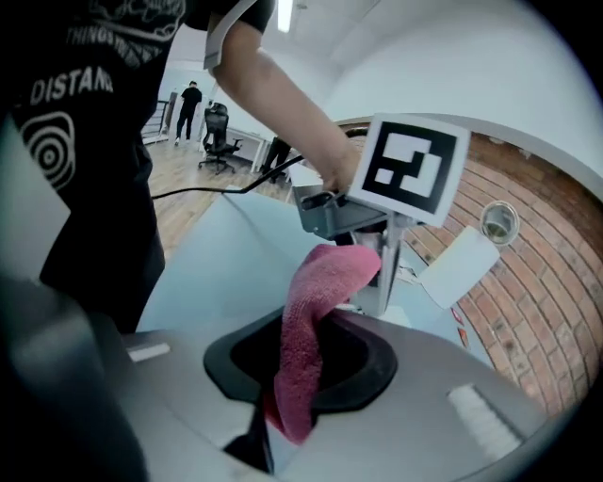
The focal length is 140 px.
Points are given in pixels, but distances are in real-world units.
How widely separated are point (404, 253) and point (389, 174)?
53.1 cm

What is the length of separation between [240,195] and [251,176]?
2571 mm

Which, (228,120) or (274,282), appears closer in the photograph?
(274,282)

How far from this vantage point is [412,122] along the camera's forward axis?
0.202 ft

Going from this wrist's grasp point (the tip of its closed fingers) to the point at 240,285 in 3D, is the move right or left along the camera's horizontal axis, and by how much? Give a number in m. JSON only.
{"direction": "left", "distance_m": 0.059}

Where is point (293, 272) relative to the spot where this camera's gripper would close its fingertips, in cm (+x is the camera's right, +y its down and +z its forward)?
(-0.7, -0.6, 7.8)

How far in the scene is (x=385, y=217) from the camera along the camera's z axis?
0.089 meters

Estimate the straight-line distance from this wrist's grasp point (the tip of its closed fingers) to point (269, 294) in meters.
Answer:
0.049

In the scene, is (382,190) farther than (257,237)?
No

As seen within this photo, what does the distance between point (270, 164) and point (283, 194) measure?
0.659 metres

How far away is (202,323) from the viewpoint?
9.1 cm

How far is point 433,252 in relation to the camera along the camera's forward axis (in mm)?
504

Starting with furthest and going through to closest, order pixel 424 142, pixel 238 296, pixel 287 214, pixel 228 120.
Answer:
1. pixel 228 120
2. pixel 287 214
3. pixel 238 296
4. pixel 424 142

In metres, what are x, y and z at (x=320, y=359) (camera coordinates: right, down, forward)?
(0.011, 0.080, 0.075)

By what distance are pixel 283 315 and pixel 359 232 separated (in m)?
0.087

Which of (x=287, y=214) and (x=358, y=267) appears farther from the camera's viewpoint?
(x=287, y=214)

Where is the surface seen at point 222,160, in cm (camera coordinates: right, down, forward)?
(-143.9, -135.0, 212.9)

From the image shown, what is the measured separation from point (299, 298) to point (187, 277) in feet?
0.376

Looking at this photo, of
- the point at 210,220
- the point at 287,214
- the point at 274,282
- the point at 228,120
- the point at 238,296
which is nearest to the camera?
the point at 238,296

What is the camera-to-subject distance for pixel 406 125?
0.210 ft

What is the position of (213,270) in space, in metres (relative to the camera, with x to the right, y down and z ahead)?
(-0.096, 0.036, 0.133)

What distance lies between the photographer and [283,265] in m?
0.185

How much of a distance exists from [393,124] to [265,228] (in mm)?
213

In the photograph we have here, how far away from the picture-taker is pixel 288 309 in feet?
0.271

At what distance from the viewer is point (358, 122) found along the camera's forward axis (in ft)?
4.213

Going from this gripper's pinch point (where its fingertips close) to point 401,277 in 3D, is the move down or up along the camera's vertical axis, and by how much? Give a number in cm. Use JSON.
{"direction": "down", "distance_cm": 4.9}

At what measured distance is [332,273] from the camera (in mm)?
89
